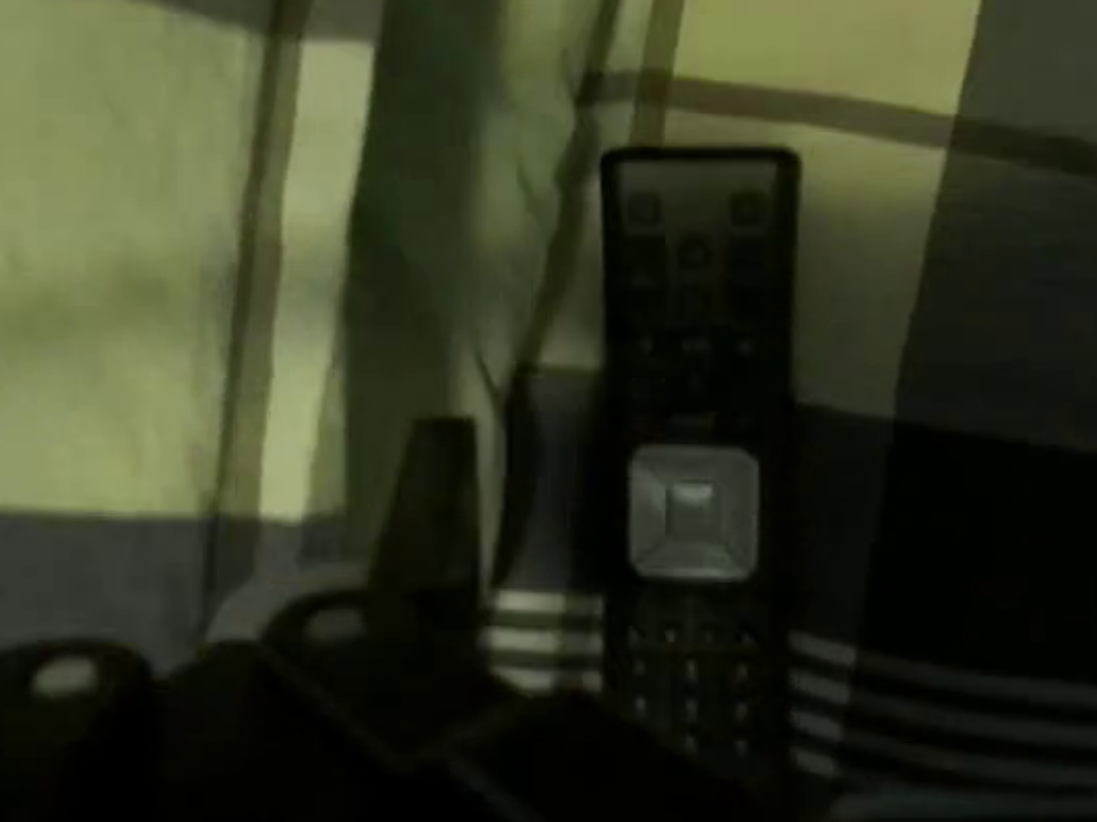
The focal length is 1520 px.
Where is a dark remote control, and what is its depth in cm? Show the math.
Pixel: (695, 203)
Endpoints: (604, 469), (786, 472)
Size in the image = √((786 − 604)² + (472 − 469)²) = 182 px
Physical size ≈ 4.6 cm
Distance = focal length × physical size / size in the image = 1520 × 4.6 / 182 = 38.4 cm
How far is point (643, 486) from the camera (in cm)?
38.8
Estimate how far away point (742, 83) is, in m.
0.383
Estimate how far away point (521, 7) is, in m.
0.322
